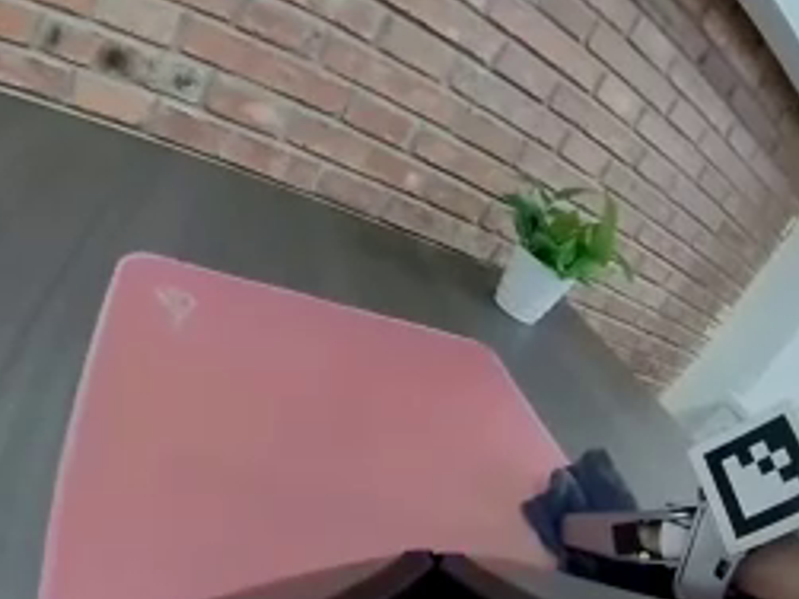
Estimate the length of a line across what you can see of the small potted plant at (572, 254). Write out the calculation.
True size ≈ 15.9 cm
Edges: (515, 252), (623, 256)
Apparent size = √((623 − 515)² + (256 − 252)²) = 108 px
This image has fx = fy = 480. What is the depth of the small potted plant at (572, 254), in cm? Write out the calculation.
Depth = focal length × true size / apparent size = 480 × 15.9 / 108 = 70.7 cm
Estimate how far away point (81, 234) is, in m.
0.348
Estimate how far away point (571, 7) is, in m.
0.666
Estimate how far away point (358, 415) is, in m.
0.351
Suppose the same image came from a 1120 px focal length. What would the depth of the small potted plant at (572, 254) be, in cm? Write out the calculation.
Depth = focal length × true size / apparent size = 1120 × 15.9 / 108 = 164.9 cm
